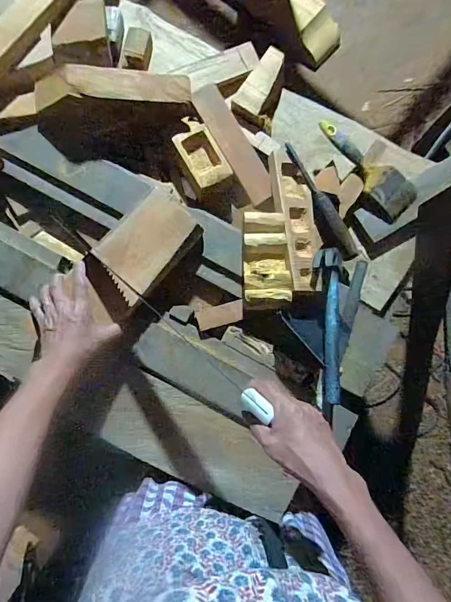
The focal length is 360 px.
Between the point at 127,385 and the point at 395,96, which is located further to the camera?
the point at 395,96

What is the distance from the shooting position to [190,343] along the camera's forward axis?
1.900 ft

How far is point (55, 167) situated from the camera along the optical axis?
598mm

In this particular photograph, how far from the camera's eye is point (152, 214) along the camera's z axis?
1.768 ft

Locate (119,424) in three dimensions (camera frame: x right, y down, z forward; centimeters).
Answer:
(-16.3, 18.9, 55.2)

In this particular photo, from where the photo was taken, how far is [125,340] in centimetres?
56.1

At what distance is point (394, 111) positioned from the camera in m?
1.44

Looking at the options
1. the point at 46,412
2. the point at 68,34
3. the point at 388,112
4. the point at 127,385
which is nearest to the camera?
the point at 46,412

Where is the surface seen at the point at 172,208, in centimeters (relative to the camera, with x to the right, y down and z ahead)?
(-8.0, -13.9, 54.0)

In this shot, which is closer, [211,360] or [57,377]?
[57,377]

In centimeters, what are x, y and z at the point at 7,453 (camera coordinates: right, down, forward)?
(-20.4, 14.2, 33.6)

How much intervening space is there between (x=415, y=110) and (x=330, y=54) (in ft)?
1.39

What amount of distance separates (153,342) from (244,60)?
54.2 centimetres

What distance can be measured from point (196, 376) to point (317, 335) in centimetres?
20.1

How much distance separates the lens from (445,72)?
55.46 inches

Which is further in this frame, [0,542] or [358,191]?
[358,191]

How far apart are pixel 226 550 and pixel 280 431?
0.441 feet

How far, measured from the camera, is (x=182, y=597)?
0.677 ft

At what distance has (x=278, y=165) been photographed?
61.5cm

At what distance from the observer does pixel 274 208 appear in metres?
0.61

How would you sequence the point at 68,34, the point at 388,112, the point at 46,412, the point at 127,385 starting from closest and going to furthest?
1. the point at 46,412
2. the point at 127,385
3. the point at 68,34
4. the point at 388,112

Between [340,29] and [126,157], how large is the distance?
4.616 feet

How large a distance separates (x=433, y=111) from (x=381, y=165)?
101.4 centimetres
